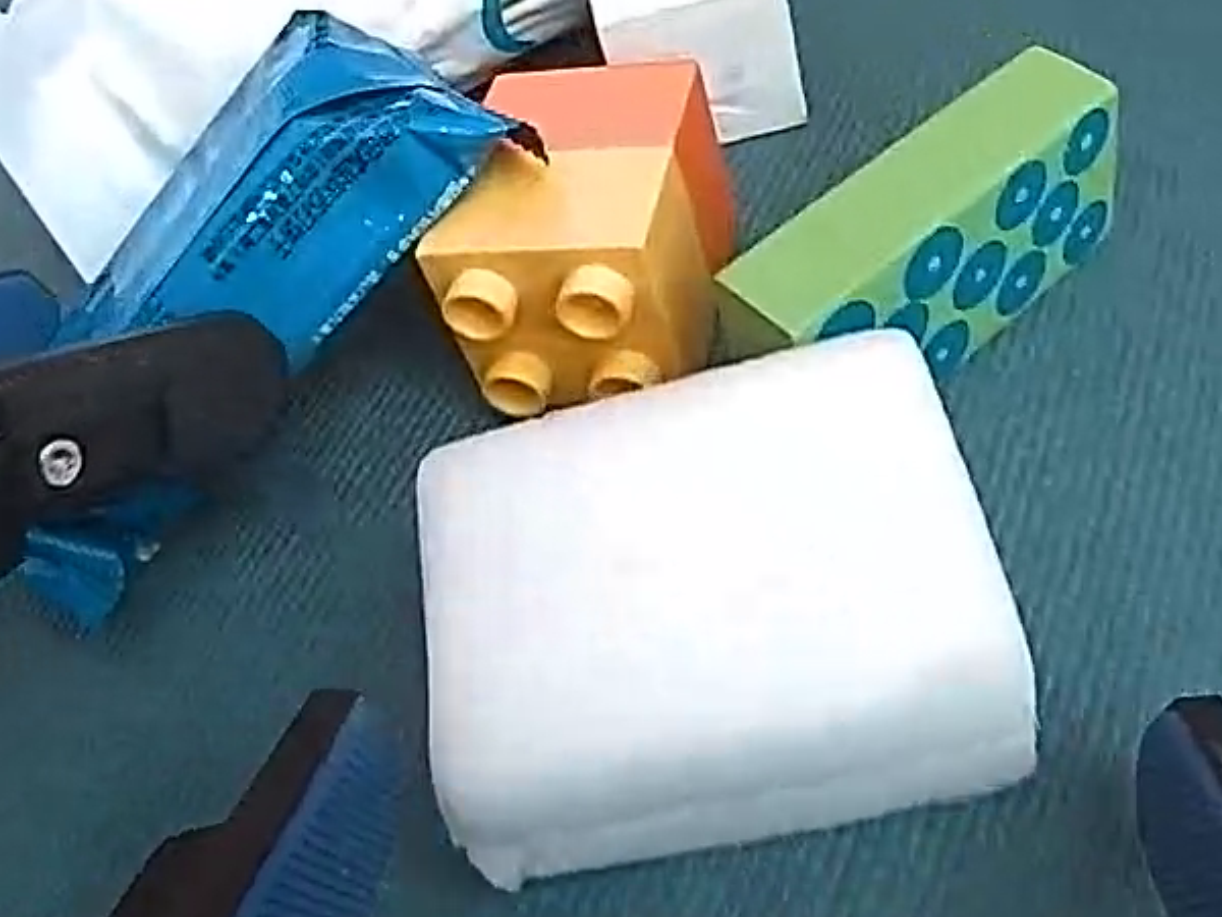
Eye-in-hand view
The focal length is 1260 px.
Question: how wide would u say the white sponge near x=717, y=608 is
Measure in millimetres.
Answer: 57 mm, roughly.

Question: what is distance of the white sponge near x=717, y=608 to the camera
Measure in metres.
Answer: The white sponge near x=717, y=608 sits about 0.119 m away.

